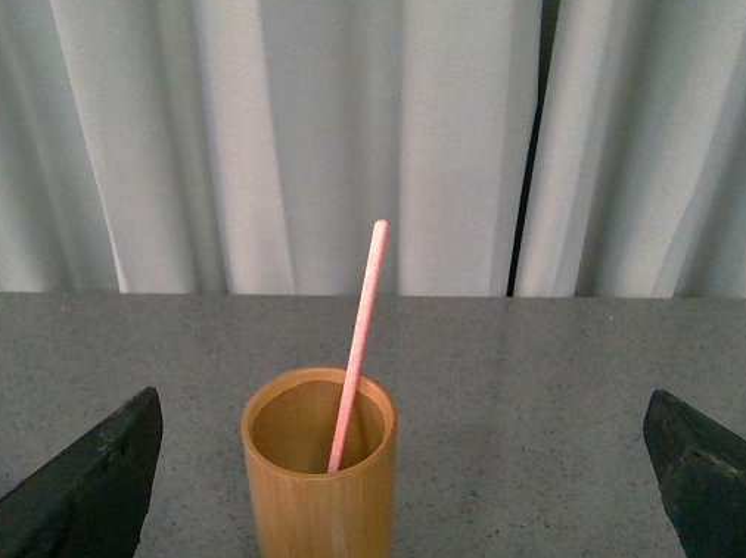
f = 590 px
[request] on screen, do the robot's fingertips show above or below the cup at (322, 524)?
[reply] above
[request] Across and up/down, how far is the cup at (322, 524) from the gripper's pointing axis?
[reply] 1.9 cm left; 18.1 cm down
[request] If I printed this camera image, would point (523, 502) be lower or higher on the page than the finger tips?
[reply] lower
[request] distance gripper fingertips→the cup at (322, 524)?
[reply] 21.4 cm
